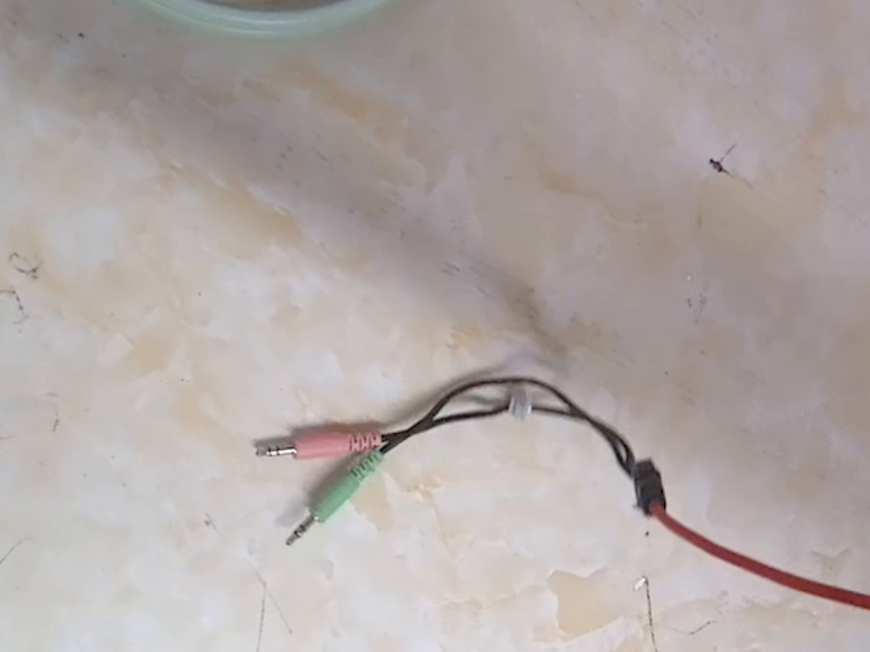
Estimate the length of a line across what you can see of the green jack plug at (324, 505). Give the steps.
Physical size ≈ 5.0 cm
Edges: (286, 542), (382, 452)
Size in pixels = √((382 − 286)² + (542 − 452)²) = 132 px
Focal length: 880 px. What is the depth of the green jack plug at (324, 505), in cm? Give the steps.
Distance = focal length × physical size ÷ size in pixels = 880 × 5.0 ÷ 132 = 33.3 cm
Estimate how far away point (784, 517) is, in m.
0.431
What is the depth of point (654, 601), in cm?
40.6
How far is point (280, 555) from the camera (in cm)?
33.7
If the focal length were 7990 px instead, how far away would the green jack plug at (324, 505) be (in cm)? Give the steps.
Distance = focal length × physical size ÷ size in pixels = 7990 × 5.0 ÷ 132 = 302.7 cm
